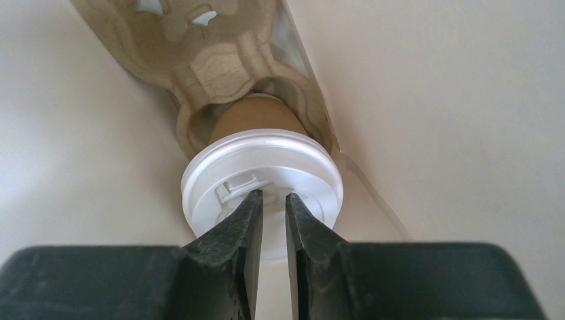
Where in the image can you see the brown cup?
[256, 117]

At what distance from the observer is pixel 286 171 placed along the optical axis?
14.3cm

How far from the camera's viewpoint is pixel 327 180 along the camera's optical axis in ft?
0.494

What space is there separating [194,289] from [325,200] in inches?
4.84

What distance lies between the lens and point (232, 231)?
90mm

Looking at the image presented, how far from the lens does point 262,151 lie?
147 mm

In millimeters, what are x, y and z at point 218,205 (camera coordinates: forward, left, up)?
(155, 32, -22)

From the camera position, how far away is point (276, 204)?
0.155 metres

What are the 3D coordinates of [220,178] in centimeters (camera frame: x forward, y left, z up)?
(14.4, 2.9, -0.7)

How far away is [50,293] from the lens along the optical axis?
0.100 feet

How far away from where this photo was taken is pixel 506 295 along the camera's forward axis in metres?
0.031

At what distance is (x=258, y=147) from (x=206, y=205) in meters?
0.042

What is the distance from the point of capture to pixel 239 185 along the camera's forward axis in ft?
0.481

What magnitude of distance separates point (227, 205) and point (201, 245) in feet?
0.250

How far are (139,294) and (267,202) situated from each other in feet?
0.404

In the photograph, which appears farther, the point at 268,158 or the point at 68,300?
the point at 268,158

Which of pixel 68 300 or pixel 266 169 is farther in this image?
pixel 266 169

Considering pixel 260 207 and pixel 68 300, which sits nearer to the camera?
pixel 68 300
